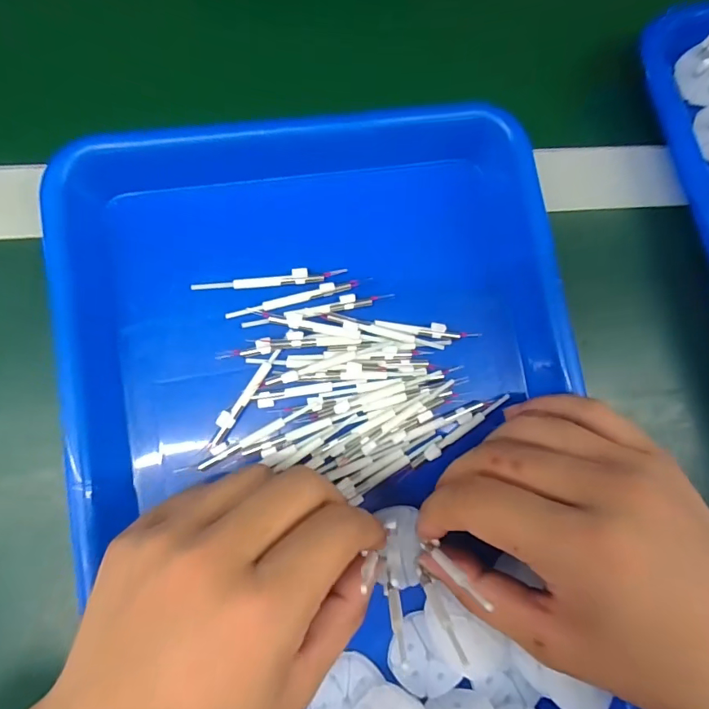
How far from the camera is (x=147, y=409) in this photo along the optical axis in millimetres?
235

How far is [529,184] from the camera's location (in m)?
0.241

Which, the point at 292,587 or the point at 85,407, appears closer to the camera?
the point at 292,587

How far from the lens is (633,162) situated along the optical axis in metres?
0.280

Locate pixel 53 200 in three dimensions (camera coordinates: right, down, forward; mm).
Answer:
(-141, -72, 212)

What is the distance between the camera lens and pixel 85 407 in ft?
0.682

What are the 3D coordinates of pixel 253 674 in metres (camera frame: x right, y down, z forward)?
(-0.032, 0.101, 0.142)

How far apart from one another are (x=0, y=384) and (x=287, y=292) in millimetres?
168

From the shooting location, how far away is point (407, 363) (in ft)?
0.797

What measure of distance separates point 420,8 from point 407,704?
34.48 inches

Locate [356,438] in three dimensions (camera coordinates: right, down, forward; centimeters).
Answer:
(0.1, 4.3, 23.3)

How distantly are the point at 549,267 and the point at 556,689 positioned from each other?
204 mm

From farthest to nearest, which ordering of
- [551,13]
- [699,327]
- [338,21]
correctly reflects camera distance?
1. [338,21]
2. [551,13]
3. [699,327]

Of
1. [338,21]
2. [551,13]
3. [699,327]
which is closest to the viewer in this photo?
[699,327]

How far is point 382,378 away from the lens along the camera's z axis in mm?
240

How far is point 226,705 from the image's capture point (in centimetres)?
14.1

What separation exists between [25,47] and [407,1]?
1.774ft

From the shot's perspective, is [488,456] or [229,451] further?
[229,451]

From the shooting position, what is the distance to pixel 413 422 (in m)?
0.238

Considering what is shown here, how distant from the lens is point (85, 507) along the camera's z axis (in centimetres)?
20.1

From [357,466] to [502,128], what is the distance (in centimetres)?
19.3

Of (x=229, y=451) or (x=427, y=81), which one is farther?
(x=427, y=81)

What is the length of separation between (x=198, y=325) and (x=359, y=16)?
729 mm
